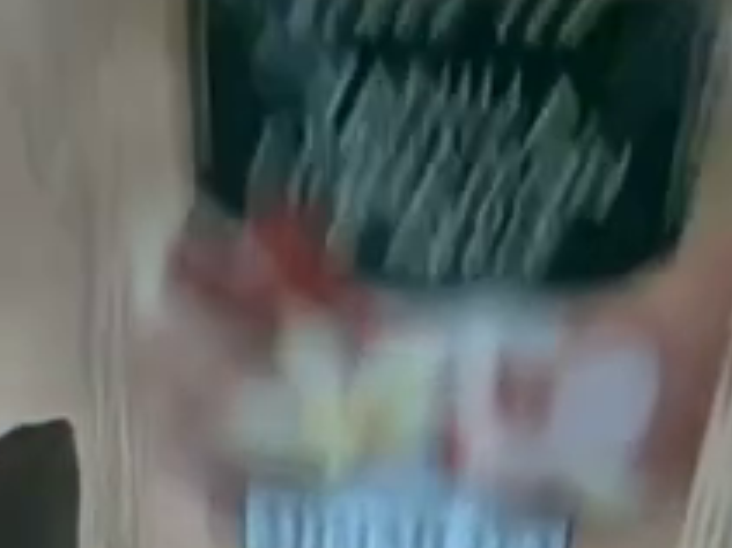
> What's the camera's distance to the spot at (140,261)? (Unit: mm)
101 millimetres
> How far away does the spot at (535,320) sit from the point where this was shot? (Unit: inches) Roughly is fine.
4 inches
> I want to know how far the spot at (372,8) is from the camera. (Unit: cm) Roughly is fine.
9 centimetres
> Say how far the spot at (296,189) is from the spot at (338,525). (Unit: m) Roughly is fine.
0.04 metres
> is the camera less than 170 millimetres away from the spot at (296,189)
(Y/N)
Y
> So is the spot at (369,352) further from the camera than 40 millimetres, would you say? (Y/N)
Y
